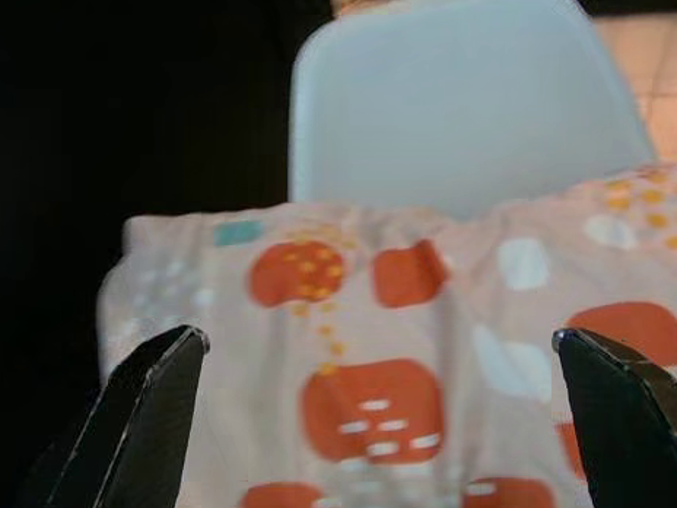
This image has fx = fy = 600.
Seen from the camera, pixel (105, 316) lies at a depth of 47.0 cm.
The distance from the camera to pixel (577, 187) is 45.9 cm.
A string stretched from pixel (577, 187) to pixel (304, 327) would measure 23.8 cm.
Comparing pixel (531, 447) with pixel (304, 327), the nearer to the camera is pixel (531, 447).
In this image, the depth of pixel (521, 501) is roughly 33.4 cm.
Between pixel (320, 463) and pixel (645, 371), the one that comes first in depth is pixel (645, 371).
